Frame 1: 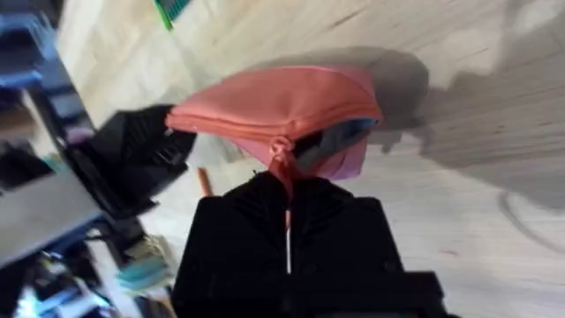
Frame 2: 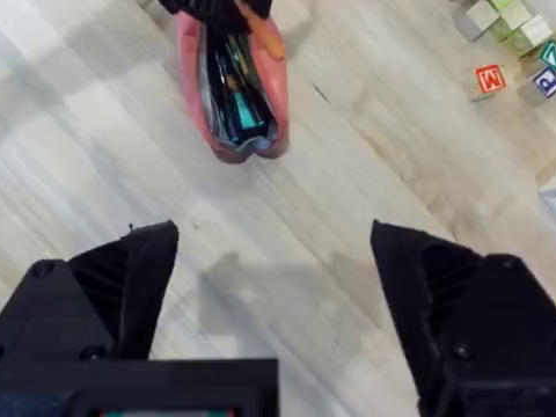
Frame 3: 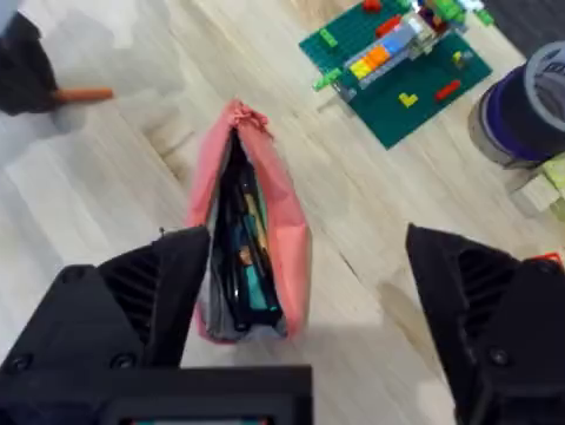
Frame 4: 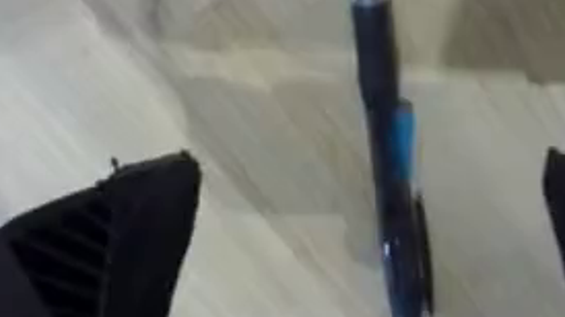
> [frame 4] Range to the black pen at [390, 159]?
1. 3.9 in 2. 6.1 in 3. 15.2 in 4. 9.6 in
4
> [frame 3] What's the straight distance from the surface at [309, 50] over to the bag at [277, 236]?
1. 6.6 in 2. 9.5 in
2
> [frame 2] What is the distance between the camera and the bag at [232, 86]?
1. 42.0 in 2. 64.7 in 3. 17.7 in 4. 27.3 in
3
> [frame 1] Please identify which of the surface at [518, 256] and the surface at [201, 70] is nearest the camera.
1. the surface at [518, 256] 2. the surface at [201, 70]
1
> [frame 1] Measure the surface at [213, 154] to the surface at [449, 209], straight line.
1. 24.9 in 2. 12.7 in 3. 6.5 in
2
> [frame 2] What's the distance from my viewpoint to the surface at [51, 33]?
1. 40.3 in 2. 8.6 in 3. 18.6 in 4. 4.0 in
3
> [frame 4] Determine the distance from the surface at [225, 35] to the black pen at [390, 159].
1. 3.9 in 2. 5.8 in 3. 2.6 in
3
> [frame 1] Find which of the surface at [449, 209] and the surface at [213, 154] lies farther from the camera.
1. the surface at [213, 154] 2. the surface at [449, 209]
1
